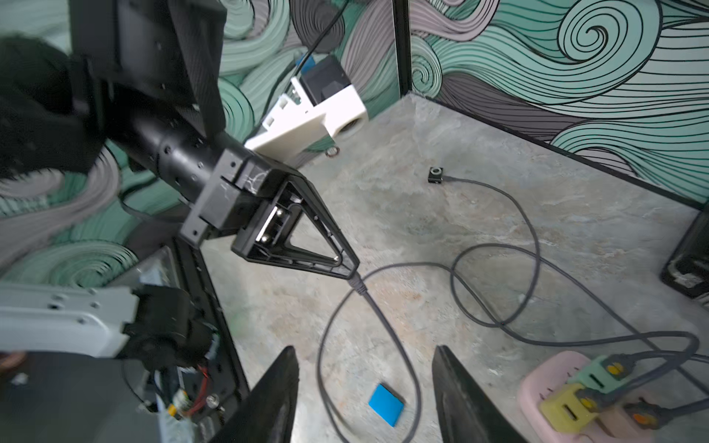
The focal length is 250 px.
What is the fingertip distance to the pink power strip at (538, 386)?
32.0 cm.

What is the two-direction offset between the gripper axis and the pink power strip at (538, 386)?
20.9 cm to the right; 21.0 cm down.

